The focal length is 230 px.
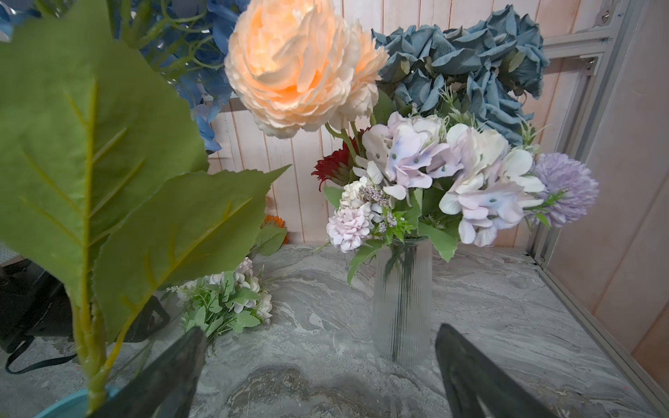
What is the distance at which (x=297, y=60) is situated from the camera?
0.12 meters

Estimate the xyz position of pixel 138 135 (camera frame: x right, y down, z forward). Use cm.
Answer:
(-8.9, -3.2, 11.6)

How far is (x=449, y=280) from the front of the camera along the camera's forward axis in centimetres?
46.5

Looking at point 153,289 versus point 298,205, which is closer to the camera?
point 153,289

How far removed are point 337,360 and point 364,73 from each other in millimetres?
364

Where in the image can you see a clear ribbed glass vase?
(401, 300)

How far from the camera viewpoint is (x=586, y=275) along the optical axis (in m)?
0.44

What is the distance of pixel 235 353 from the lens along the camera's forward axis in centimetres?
38.5

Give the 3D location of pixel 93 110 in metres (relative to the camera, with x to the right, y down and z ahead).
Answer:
(-0.095, -0.037, 0.098)

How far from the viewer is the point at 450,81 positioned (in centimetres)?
23.9

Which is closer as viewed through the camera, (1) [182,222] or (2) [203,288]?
(1) [182,222]

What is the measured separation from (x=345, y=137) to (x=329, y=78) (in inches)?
3.27

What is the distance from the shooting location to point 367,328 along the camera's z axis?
397 millimetres

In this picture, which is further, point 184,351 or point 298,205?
point 298,205

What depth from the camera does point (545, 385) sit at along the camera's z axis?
299 millimetres

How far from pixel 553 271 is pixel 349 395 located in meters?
0.53

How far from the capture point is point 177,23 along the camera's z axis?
138mm

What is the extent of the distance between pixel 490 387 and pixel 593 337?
0.47m
